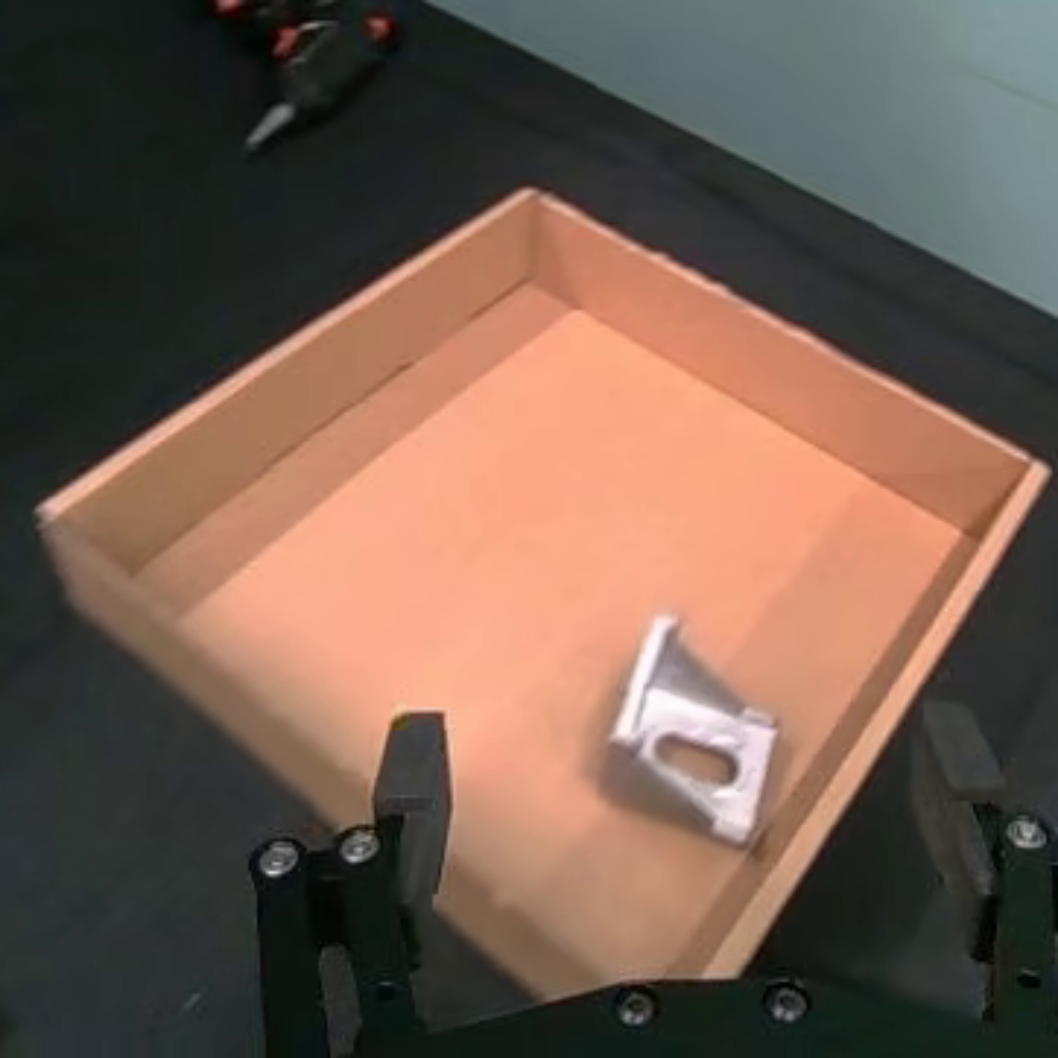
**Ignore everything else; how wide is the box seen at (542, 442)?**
about 200 mm

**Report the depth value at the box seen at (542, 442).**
about 378 mm

